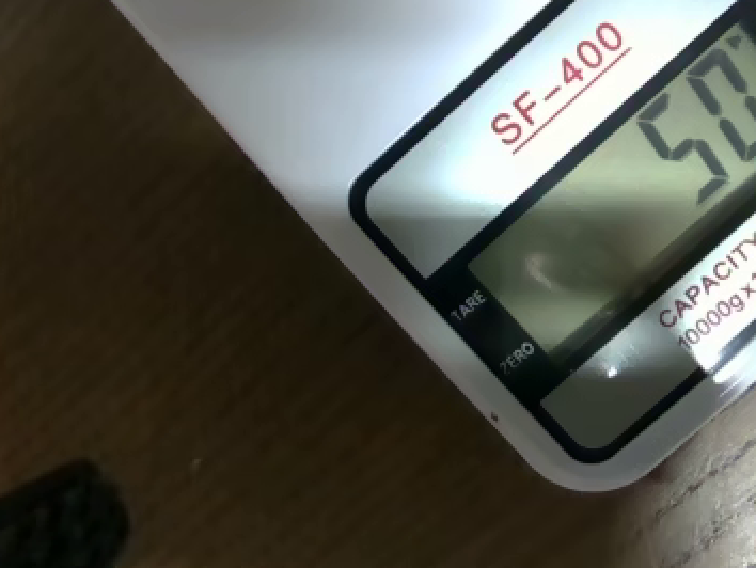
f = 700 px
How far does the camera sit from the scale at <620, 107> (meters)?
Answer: 0.099 meters
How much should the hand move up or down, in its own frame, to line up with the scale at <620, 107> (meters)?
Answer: up: 0.049 meters
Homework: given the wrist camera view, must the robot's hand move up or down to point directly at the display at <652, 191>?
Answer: up
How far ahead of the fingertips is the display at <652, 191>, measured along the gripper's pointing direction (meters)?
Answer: 0.024 meters
